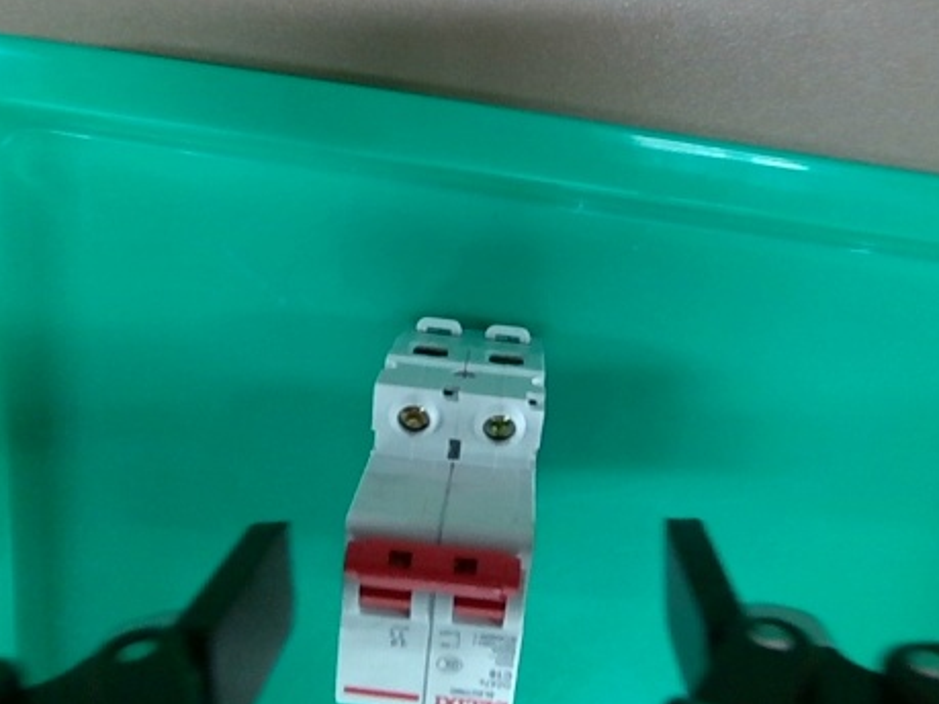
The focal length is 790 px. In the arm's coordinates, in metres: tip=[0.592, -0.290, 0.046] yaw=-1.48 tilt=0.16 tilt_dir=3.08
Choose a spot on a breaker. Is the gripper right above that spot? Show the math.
Breaker: at (446, 553)
Where the gripper would land: (476, 547)
Gap right in the picture ≈ -0.004 m
Gap up in the picture ≈ 0.010 m
Picture right, in the arm's axes = (cos(yaw), sin(yaw)) = (cos(-1.48), sin(-1.48)) = (0.091, -0.996)
Picture up, in the arm's axes = (-sin(yaw), cos(yaw)) = (0.996, 0.091)
Move = gap right × picture right + gap up × picture up = -0.004 × (0.091, -0.996) + 0.010 × (0.996, 0.091) = (0.010, 0.005) m
Target = tip + move = (0.592, -0.290) + (0.010, 0.005) = (0.602, -0.285) m
Distance to move = √(0.010² + 0.005²) = 0.011 m
Lined up (within 0.02 m)? 0.011 < 0.02, so yes
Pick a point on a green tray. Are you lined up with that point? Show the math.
Green tray: at (852, 205)
Where the gripper would land: (476, 547)
Gap right in the picture ≈ 0.080 m
Gap up in the picture ≈ 0.066 m
Picture right, in the arm's axes = (cos(yaw), sin(yaw)) = (cos(-1.48), sin(-1.48)) = (0.091, -0.996)
Picture up, in the arm's axes = (-sin(yaw), cos(yaw)) = (0.996, 0.091)
Move = gap right × picture right + gap up × picture up = 0.080 × (0.091, -0.996) + 0.066 × (0.996, 0.091) = (0.073, -0.074) m
Target = tip + move = (0.592, -0.290) + (0.073, -0.074) = (0.665, -0.364) m
Distance to move = √(0.073² + (-0.074)²) = 0.104 m
Lined up (within 0.02 m)? 0.104 ≥ 0.02, so no
